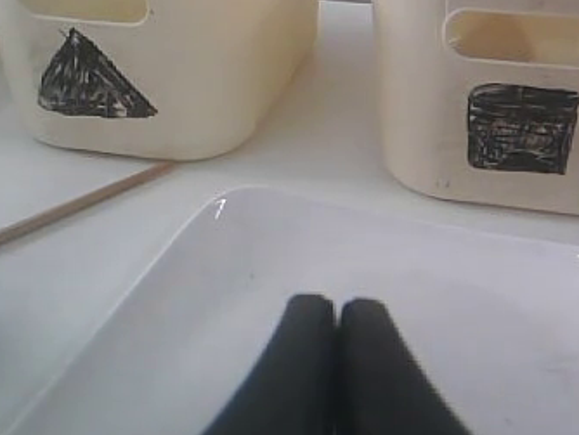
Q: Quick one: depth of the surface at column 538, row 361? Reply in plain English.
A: About 362 millimetres.
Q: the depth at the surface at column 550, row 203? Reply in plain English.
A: I'd say 441 millimetres.
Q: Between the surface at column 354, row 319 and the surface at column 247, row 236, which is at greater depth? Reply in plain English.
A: I'd go with the surface at column 247, row 236.
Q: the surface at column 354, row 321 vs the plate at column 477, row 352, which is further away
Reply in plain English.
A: That's the plate at column 477, row 352.
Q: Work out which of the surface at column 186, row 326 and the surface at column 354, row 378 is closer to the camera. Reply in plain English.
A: The surface at column 354, row 378 is the nearer one.
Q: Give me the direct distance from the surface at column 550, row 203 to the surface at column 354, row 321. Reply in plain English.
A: They're about 355 millimetres apart.
